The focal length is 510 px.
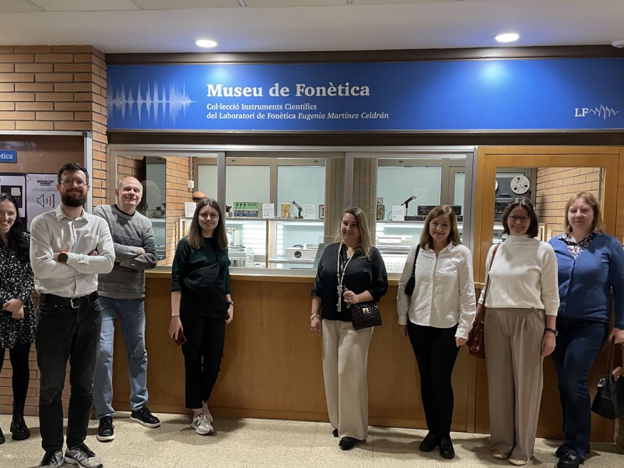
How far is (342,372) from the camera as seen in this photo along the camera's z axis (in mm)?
3553

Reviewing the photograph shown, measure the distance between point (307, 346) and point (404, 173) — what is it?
1.61 metres

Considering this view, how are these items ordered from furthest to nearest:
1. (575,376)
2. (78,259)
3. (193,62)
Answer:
(193,62)
(575,376)
(78,259)

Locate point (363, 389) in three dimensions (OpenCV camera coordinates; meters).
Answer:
(0.36, 1.09, 3.58)

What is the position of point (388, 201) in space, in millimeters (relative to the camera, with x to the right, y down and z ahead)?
(637, -267, 4307)

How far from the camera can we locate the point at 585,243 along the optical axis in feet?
11.6

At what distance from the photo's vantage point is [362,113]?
4.03 meters

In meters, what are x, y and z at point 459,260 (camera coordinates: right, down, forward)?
(0.99, 0.18, 3.49)

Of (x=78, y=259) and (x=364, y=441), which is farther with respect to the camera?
(x=364, y=441)

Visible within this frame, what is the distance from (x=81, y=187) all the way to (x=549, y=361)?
345 cm

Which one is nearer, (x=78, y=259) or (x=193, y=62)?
(x=78, y=259)

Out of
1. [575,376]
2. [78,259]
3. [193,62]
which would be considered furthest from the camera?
[193,62]

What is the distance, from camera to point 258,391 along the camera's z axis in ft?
13.5

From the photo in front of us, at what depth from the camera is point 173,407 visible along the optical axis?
4.17 meters

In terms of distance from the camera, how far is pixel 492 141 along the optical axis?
3.96 m

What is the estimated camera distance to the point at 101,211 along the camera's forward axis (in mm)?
3806

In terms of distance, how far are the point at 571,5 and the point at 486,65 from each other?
82 centimetres

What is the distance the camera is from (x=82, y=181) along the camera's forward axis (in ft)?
10.1

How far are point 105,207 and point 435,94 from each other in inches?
104

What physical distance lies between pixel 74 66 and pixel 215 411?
9.71 ft

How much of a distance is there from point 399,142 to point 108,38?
7.66 feet

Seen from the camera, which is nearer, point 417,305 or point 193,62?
point 417,305

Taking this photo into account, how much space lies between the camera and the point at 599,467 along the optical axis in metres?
3.45
